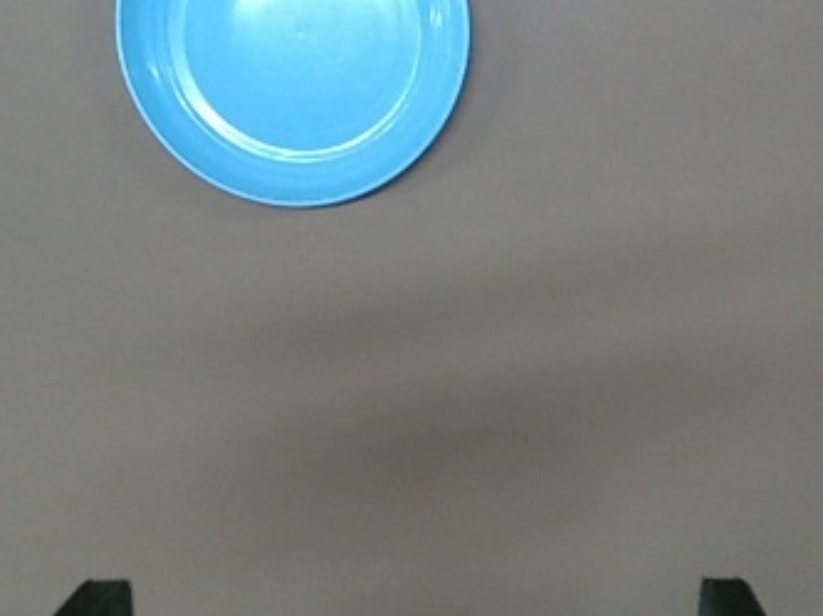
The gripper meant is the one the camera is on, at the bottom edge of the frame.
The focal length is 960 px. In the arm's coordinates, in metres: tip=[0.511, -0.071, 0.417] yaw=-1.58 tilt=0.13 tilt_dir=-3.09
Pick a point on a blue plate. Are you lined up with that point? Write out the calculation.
Blue plate: at (292, 28)
Going straight down, the gripper lands at: (456, 193)
Error right in the image ≈ -0.091 m
Error up in the image ≈ 0.099 m
Image right, in the arm's axes = (cos(yaw), sin(yaw)) = (cos(-1.58), sin(-1.58)) = (-0.009, -1.000)
Image up, in the arm's axes = (-sin(yaw), cos(yaw)) = (1.000, -0.009)
Move = error right × image right + error up × image up = -0.091 × (-0.009, -1.000) + 0.099 × (1.000, -0.009) = (0.100, 0.090) m
New position = tip + move = (0.511, -0.071) + (0.100, 0.090) = (0.611, 0.019) m
Distance to move = √(0.100² + 0.090²) = 0.135 m
Lined up (within 0.02 m)? 0.135 ≥ 0.02, so no
